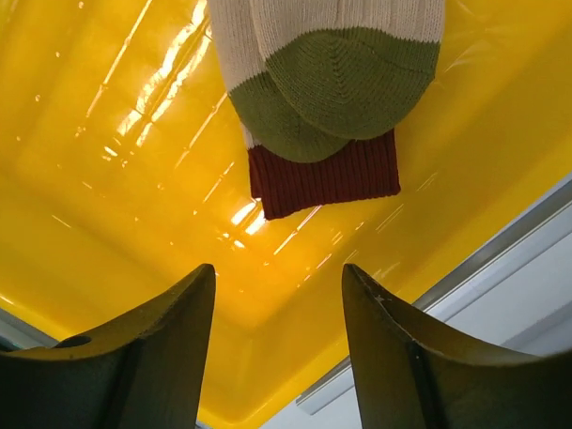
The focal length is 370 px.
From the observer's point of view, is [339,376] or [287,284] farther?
[287,284]

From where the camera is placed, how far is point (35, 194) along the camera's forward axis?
214mm

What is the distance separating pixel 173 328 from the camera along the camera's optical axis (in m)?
0.092

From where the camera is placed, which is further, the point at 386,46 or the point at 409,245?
the point at 409,245

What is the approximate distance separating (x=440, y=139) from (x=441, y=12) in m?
0.063

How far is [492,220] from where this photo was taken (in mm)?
155

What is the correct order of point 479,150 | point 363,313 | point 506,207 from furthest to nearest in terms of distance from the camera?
point 479,150, point 506,207, point 363,313

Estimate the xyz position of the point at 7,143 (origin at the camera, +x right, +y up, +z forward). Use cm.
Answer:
(-15.7, 4.0, 20.7)

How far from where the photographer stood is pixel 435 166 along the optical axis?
19.9 cm

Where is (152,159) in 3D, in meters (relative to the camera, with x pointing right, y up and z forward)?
(-0.076, 0.031, 0.209)

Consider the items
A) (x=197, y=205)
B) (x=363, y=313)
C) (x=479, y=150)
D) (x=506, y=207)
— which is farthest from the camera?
(x=197, y=205)

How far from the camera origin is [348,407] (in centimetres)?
28.7

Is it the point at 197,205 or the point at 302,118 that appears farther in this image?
the point at 197,205

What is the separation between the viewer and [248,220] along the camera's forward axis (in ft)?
0.726

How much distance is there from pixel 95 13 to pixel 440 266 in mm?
203

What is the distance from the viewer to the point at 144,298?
0.219 meters

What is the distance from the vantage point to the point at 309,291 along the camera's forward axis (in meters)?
0.231

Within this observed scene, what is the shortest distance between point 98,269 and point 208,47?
138 millimetres

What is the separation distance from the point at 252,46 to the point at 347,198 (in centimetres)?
8.7

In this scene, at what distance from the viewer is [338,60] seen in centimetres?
15.5

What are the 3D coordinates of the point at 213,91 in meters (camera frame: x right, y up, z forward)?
(-0.037, 0.064, 0.192)

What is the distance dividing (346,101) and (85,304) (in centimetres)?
16.9

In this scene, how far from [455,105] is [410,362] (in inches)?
6.30
